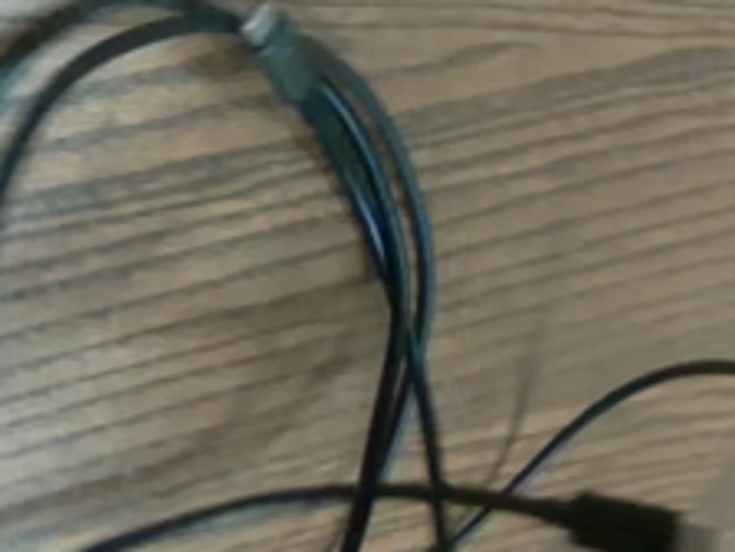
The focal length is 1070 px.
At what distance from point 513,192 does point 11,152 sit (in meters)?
0.153

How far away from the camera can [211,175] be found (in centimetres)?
25.0

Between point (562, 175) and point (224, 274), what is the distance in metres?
0.119

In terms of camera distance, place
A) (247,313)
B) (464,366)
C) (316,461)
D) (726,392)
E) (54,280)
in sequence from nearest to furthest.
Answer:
(54,280), (247,313), (316,461), (464,366), (726,392)

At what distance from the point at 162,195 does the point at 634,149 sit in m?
0.168

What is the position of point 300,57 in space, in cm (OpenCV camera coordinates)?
(-1.7, -5.2, 25.6)

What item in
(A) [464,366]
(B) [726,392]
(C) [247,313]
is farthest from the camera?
(B) [726,392]

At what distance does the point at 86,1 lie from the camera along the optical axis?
21.9cm

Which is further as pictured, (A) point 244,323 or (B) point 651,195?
(B) point 651,195

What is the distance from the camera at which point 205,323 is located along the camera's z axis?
0.858 feet

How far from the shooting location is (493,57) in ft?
0.972

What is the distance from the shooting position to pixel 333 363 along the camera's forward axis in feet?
0.957

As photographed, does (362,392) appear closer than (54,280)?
No

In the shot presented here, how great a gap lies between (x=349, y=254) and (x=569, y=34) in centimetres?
9.3

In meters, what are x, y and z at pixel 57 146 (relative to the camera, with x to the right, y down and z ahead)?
(-0.066, -0.028, 0.223)

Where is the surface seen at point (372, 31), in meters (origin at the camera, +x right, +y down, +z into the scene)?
(0.001, -0.061, 0.267)

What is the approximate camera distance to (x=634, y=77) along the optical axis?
33.5cm

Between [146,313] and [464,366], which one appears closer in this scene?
[146,313]

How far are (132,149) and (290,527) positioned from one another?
0.122 meters

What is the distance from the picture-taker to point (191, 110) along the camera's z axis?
0.792 feet

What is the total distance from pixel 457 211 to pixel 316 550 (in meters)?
0.106

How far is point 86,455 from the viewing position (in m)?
0.251

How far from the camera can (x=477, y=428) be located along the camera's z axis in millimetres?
338
